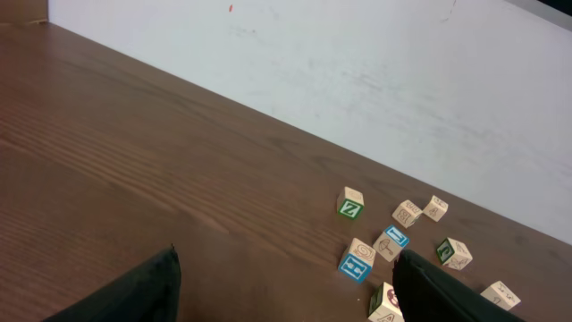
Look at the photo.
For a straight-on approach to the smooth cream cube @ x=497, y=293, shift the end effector 266mm to the right and 238mm down.
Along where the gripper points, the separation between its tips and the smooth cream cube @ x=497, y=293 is 183mm.
